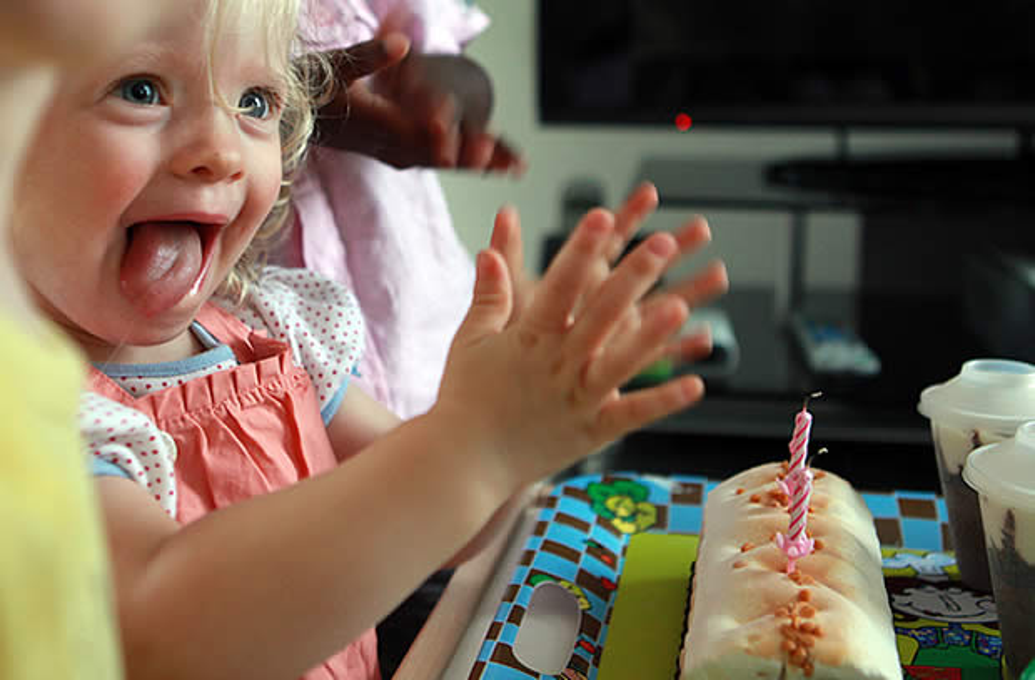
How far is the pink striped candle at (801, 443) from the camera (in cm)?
64.9
